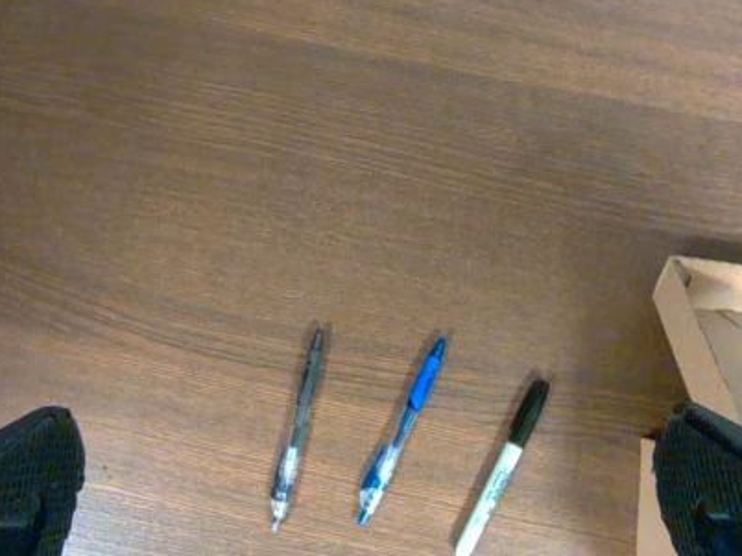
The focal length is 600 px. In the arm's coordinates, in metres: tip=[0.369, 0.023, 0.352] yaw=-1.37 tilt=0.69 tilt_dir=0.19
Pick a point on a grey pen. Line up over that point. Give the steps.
Grey pen: pixel (287, 470)
Going straight down, the gripper lands at: (371, 380)
Gap right in the image ≈ -0.061 m
Gap up in the image ≈ -0.063 m
Image right, in the arm's axes = (cos(yaw), sin(yaw)) = (cos(-1.37), sin(-1.37)) = (0.199, -0.980)
Image up, in the arm's axes = (-sin(yaw), cos(yaw)) = (0.980, 0.199)
Move = gap right × image right + gap up × image up = -0.061 × (0.199, -0.980) + (-0.063) × (0.980, 0.199) = (-0.074, 0.047) m
New position = tip + move = (0.369, 0.023) + (-0.074, 0.047) = (0.295, 0.070) m
Distance to move = √((-0.074)² + 0.047²) = 0.088 m
Lined up before the move (within 0.02 m)? 0.088 ≥ 0.02, so no
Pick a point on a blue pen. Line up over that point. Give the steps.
Blue pen: pixel (377, 481)
Going straight down, the gripper lands at: (371, 380)
Gap right in the image ≈ 0.004 m
Gap up in the image ≈ -0.070 m
Image right, in the arm's axes = (cos(yaw), sin(yaw)) = (cos(-1.37), sin(-1.37)) = (0.199, -0.980)
Image up, in the arm's axes = (-sin(yaw), cos(yaw)) = (0.980, 0.199)
Move = gap right × image right + gap up × image up = 0.004 × (0.199, -0.980) + (-0.070) × (0.980, 0.199) = (-0.068, -0.018) m
New position = tip + move = (0.369, 0.023) + (-0.068, -0.018) = (0.301, 0.005) m
Distance to move = √((-0.068)² + (-0.018)²) = 0.070 m
Lined up before the move (within 0.02 m)? 0.070 ≥ 0.02, so no
